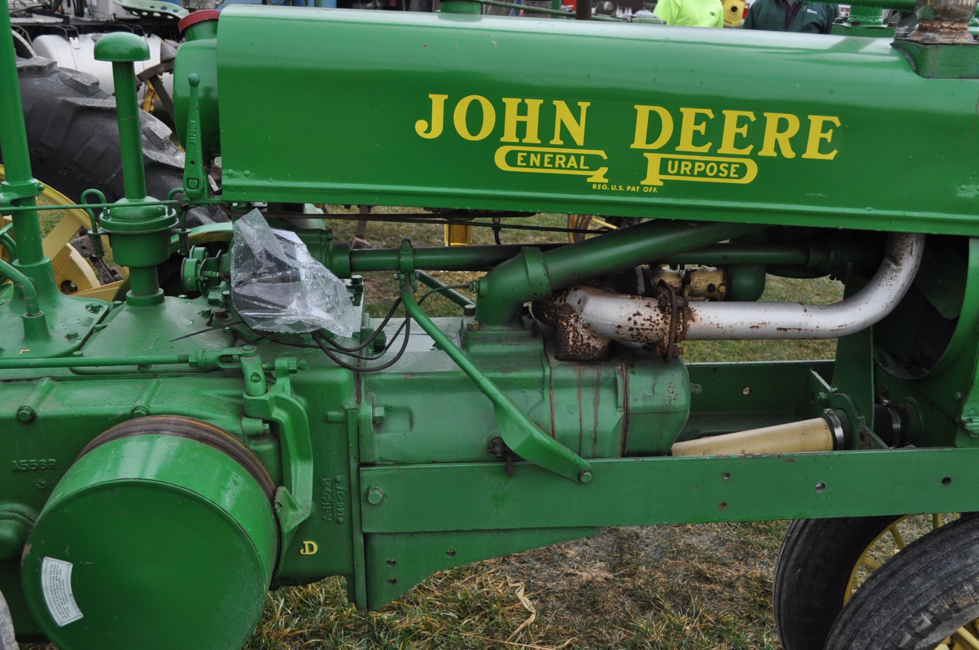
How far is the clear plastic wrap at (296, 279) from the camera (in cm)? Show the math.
Edges: (235, 220), (350, 337)
Physical span ≈ 36.9 cm
Span in the image = √((350 - 235)² + (337 - 220)²) = 164 px
Focal length ≈ 900 px
Depth = focal length × physical span / span in the image = 900 × 36.9 / 164 = 202.5 cm
